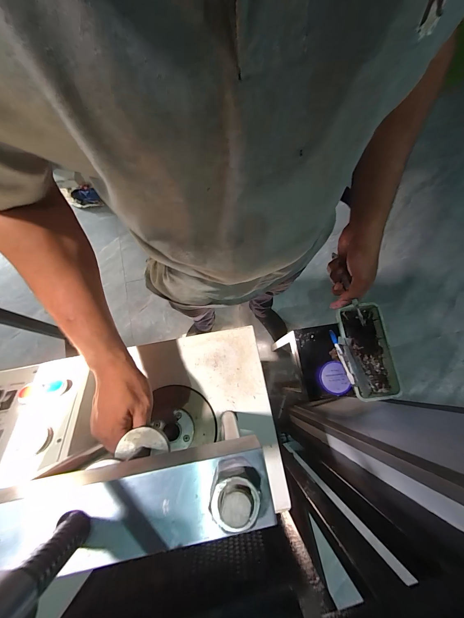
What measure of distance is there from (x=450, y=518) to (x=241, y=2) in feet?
1.736

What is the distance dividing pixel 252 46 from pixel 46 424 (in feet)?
1.476

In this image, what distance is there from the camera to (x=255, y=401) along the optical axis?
430mm

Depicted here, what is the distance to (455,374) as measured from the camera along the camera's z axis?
1246 millimetres

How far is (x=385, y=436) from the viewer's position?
677 mm

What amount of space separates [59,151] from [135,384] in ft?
0.801

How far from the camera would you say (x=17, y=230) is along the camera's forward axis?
11.33 inches

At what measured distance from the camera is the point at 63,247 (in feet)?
1.033

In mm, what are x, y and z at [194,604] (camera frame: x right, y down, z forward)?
(-49, 384, 344)

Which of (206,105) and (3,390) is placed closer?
(206,105)

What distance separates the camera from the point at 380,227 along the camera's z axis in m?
0.394

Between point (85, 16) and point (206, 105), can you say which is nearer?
point (85, 16)

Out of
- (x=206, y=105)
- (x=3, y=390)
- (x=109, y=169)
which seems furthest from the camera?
(x=3, y=390)

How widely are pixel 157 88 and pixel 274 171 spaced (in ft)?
0.313

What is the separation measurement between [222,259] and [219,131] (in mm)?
149

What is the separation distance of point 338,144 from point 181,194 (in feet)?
0.407

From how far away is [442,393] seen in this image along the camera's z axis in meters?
1.207

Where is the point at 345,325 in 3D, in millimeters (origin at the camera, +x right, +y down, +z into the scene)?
(359, 51, 836)

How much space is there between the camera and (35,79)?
131 millimetres

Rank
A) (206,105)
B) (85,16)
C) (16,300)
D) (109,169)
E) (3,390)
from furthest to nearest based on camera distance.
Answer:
(16,300), (3,390), (109,169), (206,105), (85,16)

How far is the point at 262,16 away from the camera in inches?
4.75

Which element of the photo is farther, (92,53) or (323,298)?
(323,298)

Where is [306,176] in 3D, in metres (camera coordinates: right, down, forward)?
(0.061, -0.108, 0.215)
